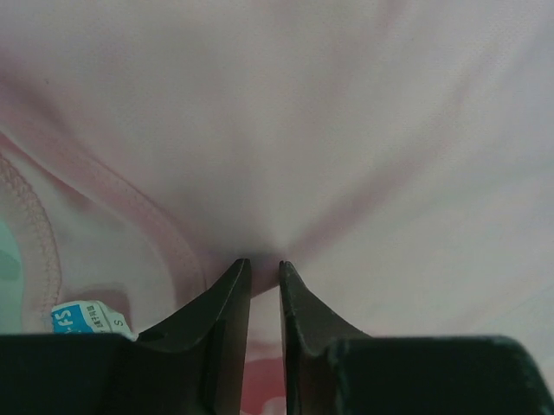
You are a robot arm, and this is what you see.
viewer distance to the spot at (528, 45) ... 14.2 centimetres.
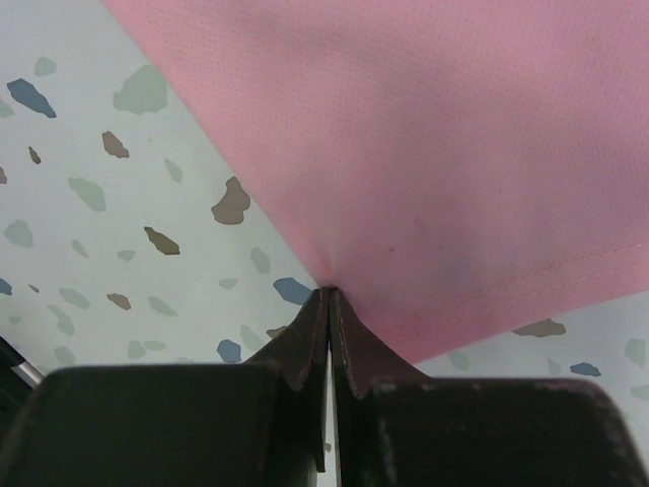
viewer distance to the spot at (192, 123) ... 12.3 centimetres.
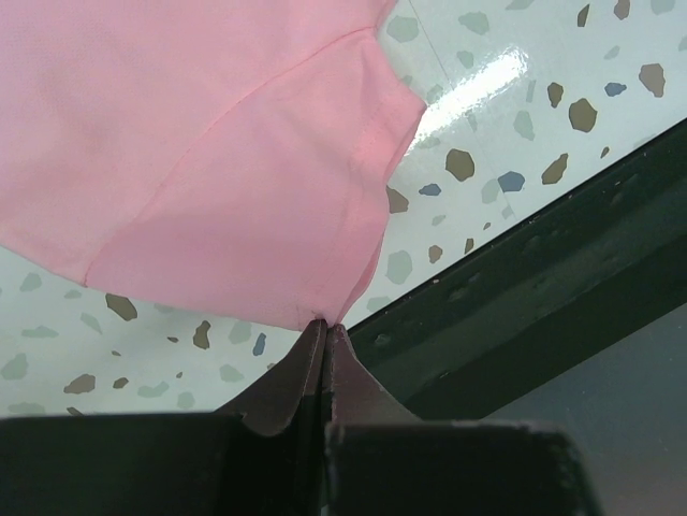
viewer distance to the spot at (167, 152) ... 20.0 centimetres.
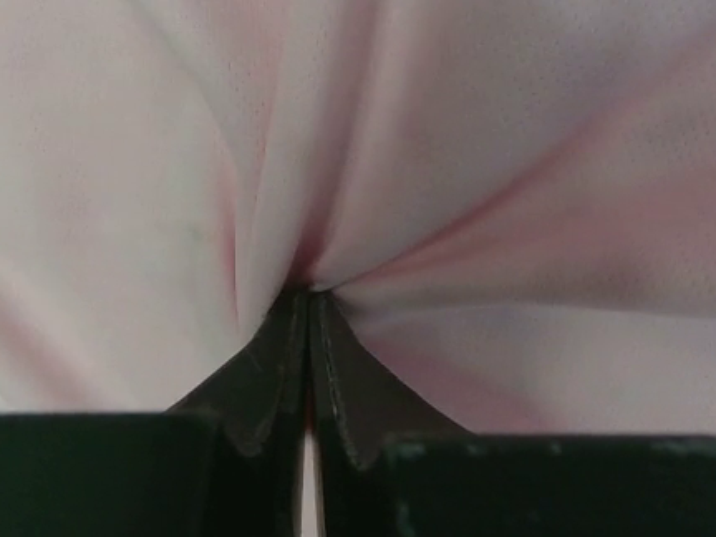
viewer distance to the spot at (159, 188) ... 15.4 centimetres.
